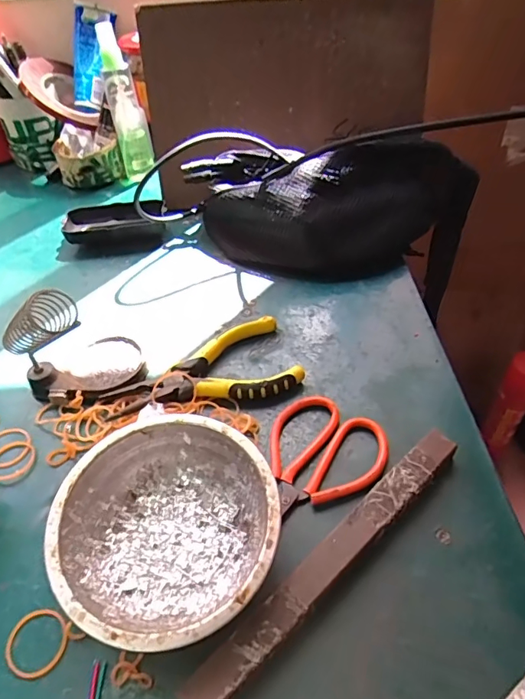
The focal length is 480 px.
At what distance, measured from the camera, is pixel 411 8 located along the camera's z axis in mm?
454

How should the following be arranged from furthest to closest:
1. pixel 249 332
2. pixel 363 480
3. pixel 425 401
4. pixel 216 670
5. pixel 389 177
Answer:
pixel 389 177 → pixel 249 332 → pixel 425 401 → pixel 363 480 → pixel 216 670

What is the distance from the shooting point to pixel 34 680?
25.7cm

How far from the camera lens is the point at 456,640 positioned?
258 mm

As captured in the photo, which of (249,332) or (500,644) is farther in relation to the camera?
(249,332)

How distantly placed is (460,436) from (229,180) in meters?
0.332

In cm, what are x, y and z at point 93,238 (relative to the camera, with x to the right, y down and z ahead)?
(-18.1, -11.9, 51.8)

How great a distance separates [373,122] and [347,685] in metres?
0.516

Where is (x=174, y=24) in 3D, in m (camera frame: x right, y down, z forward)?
(-0.085, -0.313, 0.465)

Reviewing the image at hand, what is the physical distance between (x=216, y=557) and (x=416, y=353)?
0.737 feet

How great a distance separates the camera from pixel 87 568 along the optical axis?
0.276 meters

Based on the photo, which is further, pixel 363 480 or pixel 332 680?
pixel 363 480

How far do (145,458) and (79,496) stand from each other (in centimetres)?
4.7

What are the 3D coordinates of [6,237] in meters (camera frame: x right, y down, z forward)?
(-0.290, -0.127, 0.546)

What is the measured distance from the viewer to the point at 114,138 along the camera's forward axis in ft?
1.929

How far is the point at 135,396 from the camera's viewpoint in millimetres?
377

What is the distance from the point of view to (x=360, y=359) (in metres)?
0.395

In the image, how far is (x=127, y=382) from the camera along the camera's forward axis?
1.263 ft

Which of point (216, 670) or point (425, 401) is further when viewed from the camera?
point (425, 401)

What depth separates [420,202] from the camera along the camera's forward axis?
48.2 cm

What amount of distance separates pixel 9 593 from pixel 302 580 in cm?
17.5

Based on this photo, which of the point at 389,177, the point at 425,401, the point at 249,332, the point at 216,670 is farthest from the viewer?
the point at 389,177

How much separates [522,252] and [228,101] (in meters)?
0.647
